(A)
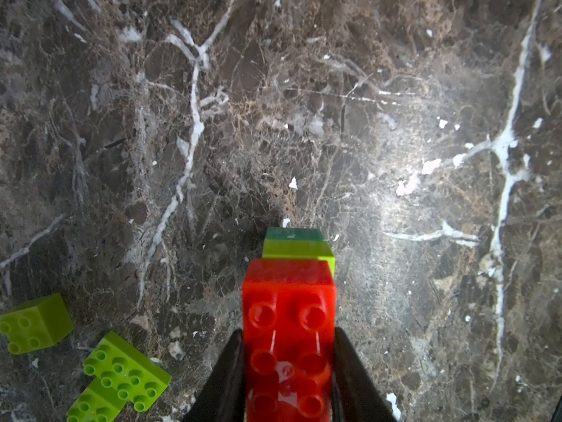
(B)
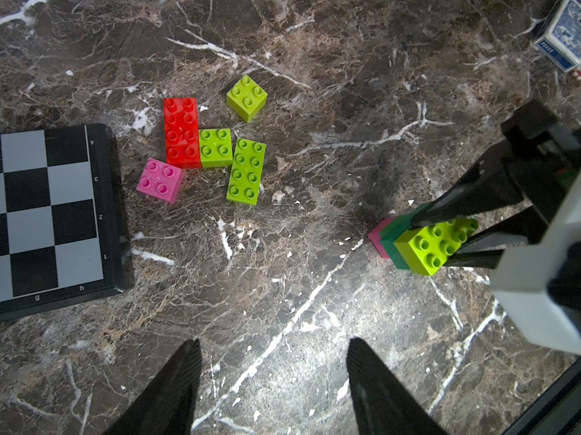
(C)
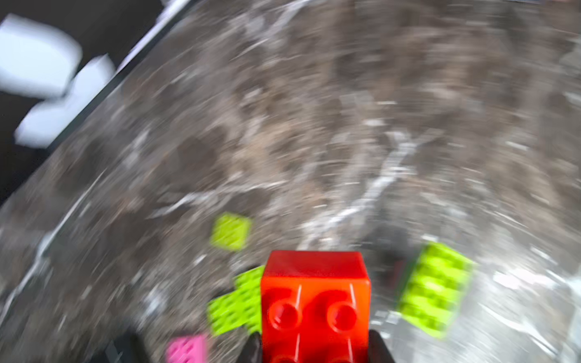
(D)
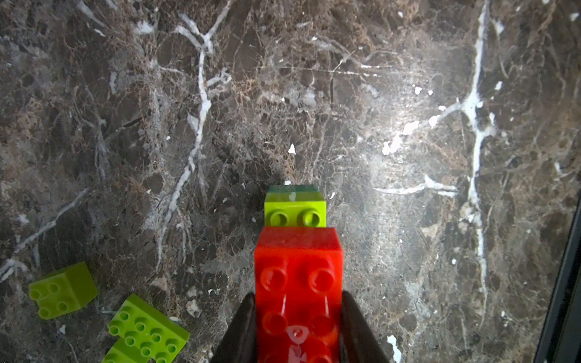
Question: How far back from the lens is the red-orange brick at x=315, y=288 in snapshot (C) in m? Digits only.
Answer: 0.079

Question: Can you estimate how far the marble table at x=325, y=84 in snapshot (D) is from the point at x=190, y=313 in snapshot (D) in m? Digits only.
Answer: 0.226

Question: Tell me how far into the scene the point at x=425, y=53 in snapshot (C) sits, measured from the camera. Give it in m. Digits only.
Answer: 0.362

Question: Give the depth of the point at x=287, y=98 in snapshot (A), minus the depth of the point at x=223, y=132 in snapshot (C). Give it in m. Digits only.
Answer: -0.205

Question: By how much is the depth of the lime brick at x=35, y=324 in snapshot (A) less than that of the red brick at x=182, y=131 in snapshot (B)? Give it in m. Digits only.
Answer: 0.053

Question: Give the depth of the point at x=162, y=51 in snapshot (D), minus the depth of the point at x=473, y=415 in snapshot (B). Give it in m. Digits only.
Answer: -0.117

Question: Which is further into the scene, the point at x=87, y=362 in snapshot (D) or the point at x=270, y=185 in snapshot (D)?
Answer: point at x=87, y=362 in snapshot (D)

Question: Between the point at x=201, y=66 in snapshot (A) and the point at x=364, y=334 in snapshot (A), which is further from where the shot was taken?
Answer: point at x=364, y=334 in snapshot (A)

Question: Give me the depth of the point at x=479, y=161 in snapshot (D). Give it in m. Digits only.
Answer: 0.190

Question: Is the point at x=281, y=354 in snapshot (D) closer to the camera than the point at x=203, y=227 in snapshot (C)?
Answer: Yep

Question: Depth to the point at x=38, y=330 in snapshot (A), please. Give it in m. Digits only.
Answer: 0.179

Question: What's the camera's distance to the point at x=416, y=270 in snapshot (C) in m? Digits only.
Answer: 0.225

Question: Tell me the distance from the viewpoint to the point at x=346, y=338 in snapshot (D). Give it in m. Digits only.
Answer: 0.077

